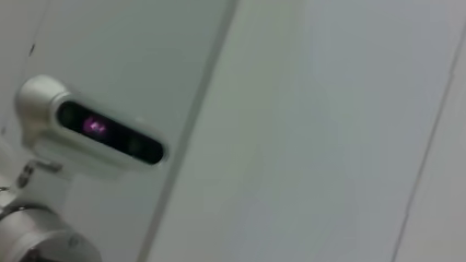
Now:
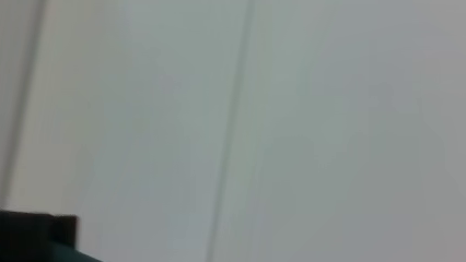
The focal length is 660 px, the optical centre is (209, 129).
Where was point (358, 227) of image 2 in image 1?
out of view
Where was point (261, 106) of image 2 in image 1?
[460, 168]
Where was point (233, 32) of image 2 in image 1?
[438, 83]
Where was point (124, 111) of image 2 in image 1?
[302, 143]
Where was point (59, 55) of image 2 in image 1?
[242, 73]
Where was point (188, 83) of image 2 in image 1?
[377, 128]
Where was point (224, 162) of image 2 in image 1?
[407, 218]
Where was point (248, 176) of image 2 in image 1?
[433, 240]
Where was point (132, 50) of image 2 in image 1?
[321, 83]
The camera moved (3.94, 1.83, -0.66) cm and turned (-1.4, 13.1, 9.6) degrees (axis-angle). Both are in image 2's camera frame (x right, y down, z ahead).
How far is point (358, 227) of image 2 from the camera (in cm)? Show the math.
Same point in image 1: out of view, so can't triangulate
Depth: about 57.0 cm
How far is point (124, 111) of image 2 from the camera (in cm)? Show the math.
Same point in image 1: (302, 143)
Lens distortion: small
Corrected for the turn = (302, 143) rotated by (1.4, -13.1, -9.6) degrees = (151, 124)
Parallax in x = 151 - 124 = 27 px
Pixels from centre = 151 - 209 = -58 px
Depth = (focal length * move right - pixels from centre * move ahead) / parallax = (660 * 3.94 - (-58) * (-0.66)) / 27 = (2600.4 - 38.28) / 27 = 2562.12 / 27 = 94.9 cm
